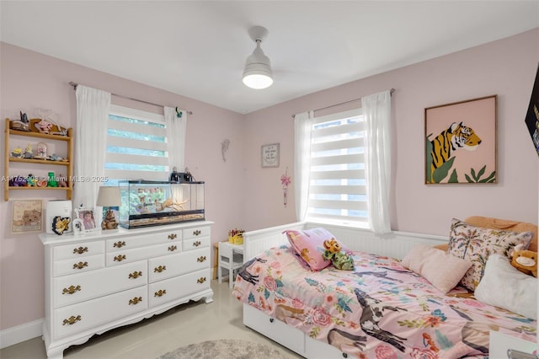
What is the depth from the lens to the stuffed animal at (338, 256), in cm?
239.5
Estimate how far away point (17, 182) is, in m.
2.225
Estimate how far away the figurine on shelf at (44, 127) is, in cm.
234.2
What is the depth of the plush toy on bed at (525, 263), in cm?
162.2
